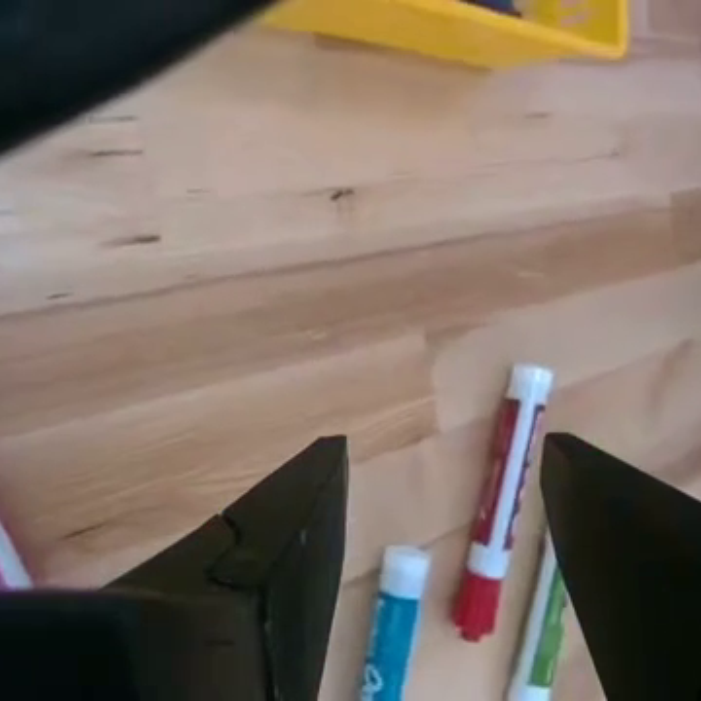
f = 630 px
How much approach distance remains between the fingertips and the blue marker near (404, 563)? Approx. 10.7 cm.
